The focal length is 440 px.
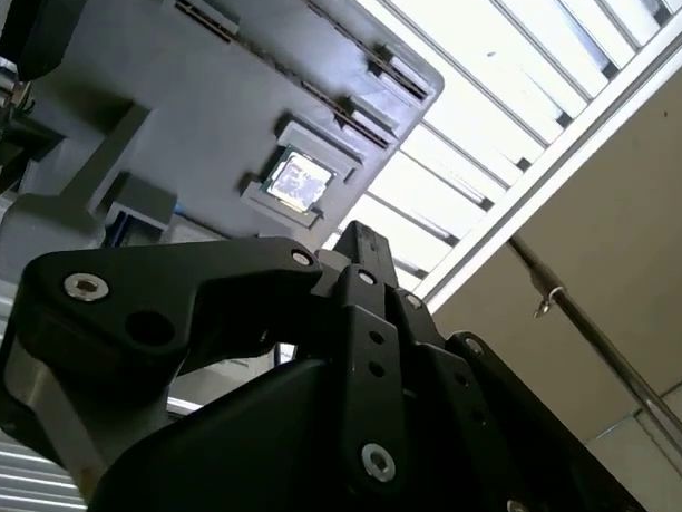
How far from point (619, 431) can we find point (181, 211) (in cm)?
253.6

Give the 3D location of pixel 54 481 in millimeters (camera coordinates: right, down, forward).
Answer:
(-299, 235, 456)

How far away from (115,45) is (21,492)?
48.1cm

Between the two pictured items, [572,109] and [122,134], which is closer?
[122,134]

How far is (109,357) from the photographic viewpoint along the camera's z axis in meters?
0.067

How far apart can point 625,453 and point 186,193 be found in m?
2.493

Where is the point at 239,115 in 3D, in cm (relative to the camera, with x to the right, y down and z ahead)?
(-6.2, -8.5, 26.8)

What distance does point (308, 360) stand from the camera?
8.7 cm

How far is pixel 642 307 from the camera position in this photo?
1.641 m

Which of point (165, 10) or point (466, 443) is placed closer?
point (466, 443)

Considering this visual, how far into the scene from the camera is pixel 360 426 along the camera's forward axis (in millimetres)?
69

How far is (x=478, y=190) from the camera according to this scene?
1.101ft

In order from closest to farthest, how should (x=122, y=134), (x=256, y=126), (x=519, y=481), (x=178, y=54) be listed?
(x=519, y=481) → (x=122, y=134) → (x=178, y=54) → (x=256, y=126)

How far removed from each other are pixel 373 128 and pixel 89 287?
9.24 inches

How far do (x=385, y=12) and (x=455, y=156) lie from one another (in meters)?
0.109

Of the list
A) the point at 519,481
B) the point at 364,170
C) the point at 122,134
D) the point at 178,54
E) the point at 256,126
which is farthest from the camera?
the point at 364,170

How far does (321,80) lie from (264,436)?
0.237 metres

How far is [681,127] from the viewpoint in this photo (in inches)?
48.77

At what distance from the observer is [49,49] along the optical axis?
0.193 m

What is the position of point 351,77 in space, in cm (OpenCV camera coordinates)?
(0.6, -10.7, 26.4)

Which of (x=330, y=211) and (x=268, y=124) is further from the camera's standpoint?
(x=330, y=211)

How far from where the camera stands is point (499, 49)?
277mm

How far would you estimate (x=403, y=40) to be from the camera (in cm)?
26.4
